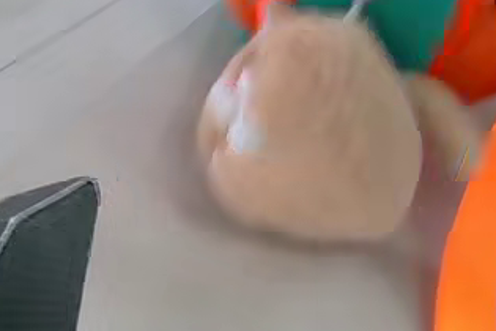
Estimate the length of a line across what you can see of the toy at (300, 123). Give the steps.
Physical size ~ 7.5 cm
Opposite edges: (227, 65), (409, 209)
Size in the image = sqrt((409 - 227)**2 + (209 - 65)**2) = 232 px
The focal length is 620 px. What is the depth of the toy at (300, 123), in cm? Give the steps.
Distance from the camera = focal length * physical size / size in the image = 620 * 7.5 / 232 = 20.0 cm
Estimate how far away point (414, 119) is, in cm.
19.8
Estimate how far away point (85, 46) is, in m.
0.276
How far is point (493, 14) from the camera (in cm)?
24.4
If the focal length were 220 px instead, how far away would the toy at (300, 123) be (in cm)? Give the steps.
Distance from the camera = focal length * physical size / size in the image = 220 * 7.5 / 232 = 7.1 cm
